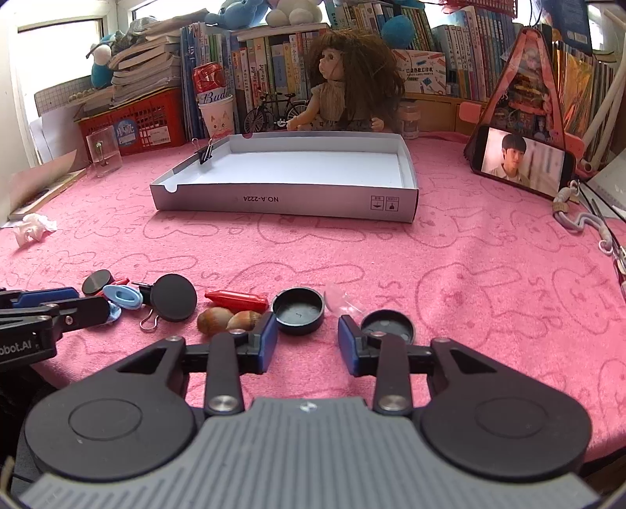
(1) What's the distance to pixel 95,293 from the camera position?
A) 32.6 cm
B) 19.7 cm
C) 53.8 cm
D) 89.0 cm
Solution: B)
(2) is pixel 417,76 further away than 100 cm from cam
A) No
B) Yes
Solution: A)
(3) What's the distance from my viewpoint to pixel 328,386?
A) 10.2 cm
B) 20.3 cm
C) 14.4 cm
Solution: C)
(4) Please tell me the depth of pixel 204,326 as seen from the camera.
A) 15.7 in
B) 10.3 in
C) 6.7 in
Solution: C)
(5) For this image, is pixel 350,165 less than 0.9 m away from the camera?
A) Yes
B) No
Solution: A)
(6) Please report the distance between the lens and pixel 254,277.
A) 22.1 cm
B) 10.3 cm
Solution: A)
